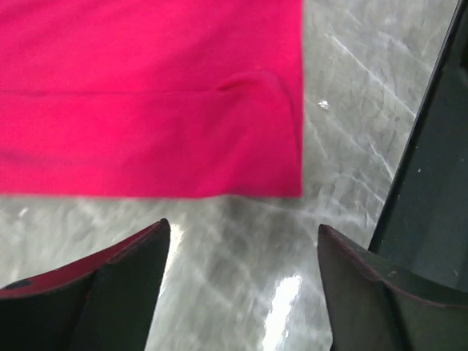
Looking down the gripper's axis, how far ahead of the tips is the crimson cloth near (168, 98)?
about 122 mm
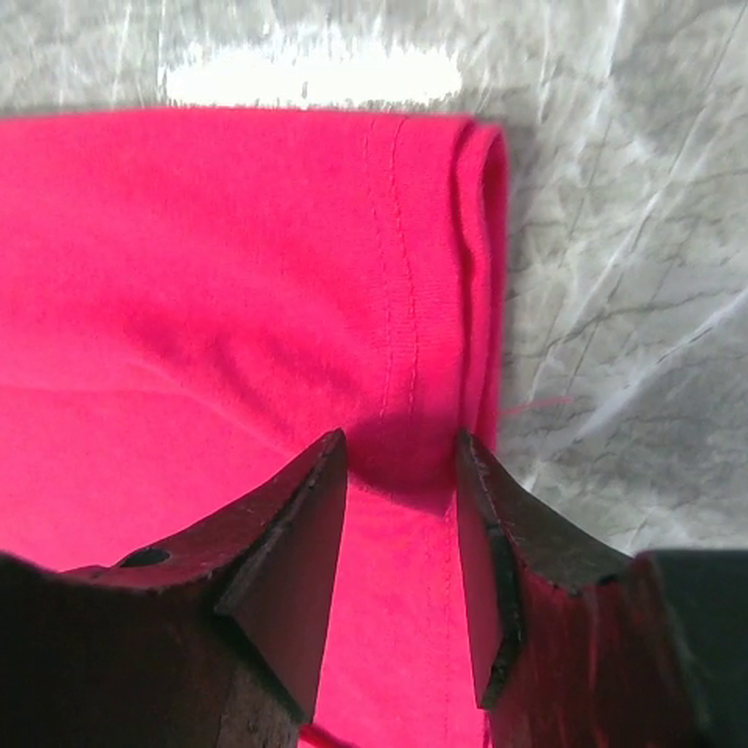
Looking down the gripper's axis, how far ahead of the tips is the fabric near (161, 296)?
about 39 mm
